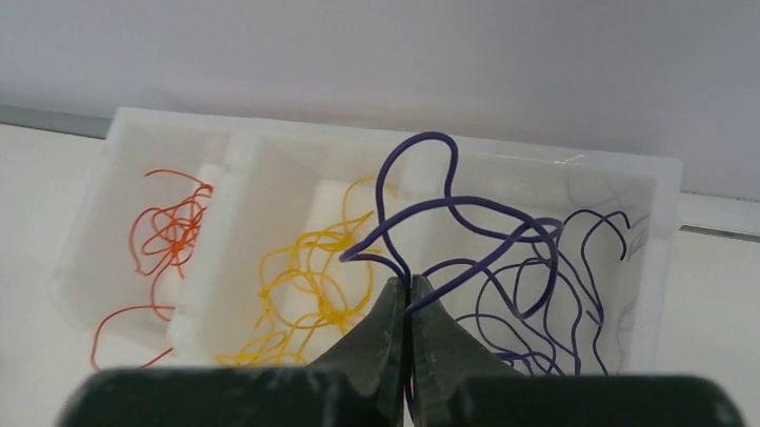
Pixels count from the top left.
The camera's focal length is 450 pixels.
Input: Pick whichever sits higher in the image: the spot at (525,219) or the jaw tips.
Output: the spot at (525,219)
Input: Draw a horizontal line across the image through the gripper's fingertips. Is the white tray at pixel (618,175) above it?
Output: yes
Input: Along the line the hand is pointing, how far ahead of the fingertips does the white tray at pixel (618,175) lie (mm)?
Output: 76
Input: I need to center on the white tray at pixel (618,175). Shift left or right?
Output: right
